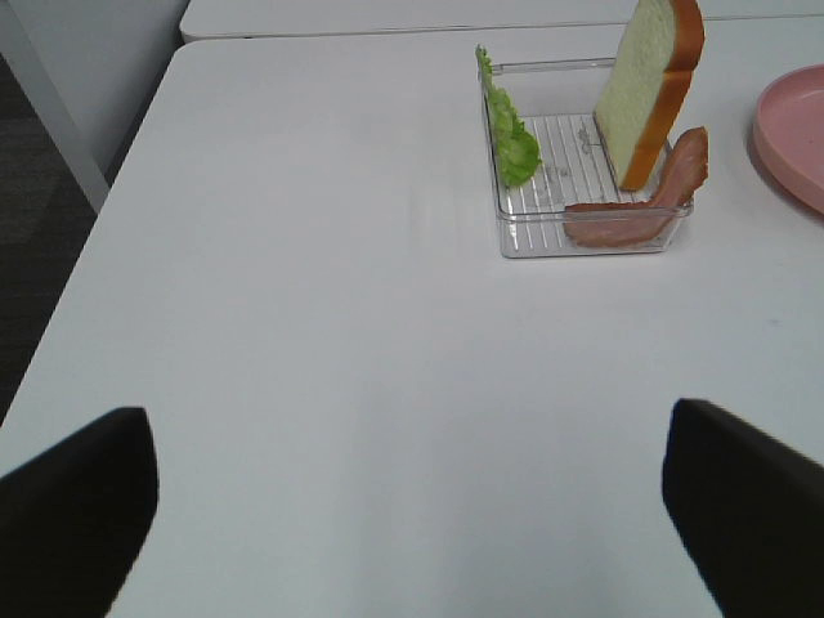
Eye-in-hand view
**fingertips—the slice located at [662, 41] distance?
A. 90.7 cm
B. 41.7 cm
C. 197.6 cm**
B

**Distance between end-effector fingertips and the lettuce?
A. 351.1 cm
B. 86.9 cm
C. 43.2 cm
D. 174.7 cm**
C

